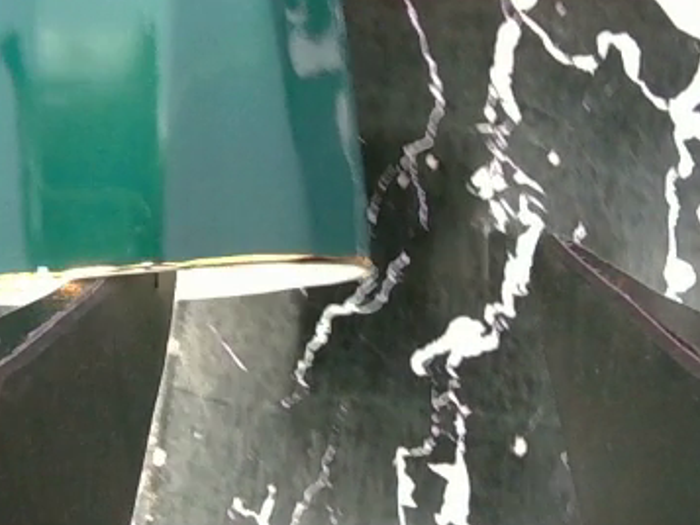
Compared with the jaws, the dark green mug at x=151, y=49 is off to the left.
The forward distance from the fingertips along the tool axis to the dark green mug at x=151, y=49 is 1.3 centimeters.
